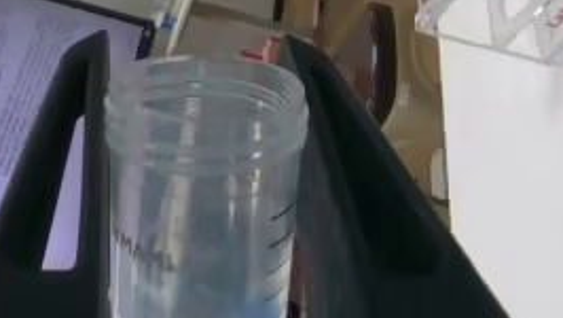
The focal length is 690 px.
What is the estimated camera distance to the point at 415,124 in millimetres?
1269

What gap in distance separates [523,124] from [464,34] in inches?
3.54

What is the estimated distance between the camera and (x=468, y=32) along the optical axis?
1.427 ft

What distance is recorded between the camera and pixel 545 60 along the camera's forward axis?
0.350m

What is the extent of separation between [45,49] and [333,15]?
1379 mm

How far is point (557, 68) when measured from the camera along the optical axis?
35.6 cm

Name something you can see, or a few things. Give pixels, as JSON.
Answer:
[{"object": "test tube", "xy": [195, 236]}]

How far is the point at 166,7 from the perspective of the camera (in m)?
3.098

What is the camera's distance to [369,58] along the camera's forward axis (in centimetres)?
130.5

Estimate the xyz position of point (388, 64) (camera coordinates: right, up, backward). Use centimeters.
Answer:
(18.4, 17.1, -128.2)

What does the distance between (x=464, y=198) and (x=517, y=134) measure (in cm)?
5.1

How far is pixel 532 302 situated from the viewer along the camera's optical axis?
1.099ft

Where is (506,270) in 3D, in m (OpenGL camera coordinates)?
(0.102, -0.051, -0.358)

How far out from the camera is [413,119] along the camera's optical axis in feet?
4.144
